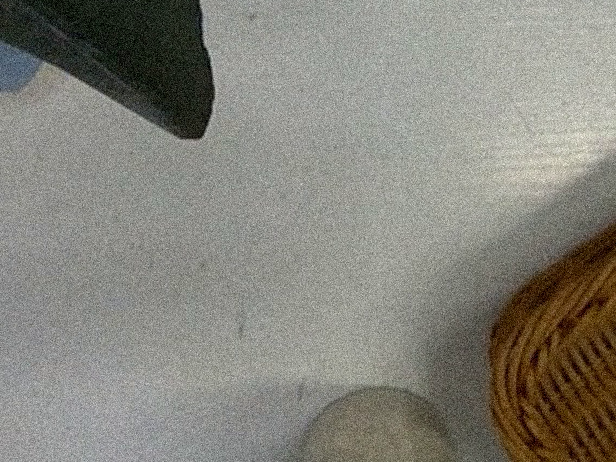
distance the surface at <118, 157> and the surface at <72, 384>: My estimate is 9.4 cm.
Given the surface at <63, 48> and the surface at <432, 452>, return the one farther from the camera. It's the surface at <432, 452>.
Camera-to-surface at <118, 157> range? Roughly 34.3 cm from the viewpoint.
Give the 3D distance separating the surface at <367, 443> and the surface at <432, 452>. 2.4 cm or so.
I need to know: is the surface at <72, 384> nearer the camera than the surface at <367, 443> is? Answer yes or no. no
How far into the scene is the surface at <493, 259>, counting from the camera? Approximately 34.8 cm.
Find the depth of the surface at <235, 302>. That's 35.2 cm.
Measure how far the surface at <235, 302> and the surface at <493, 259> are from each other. 10.7 cm or so.
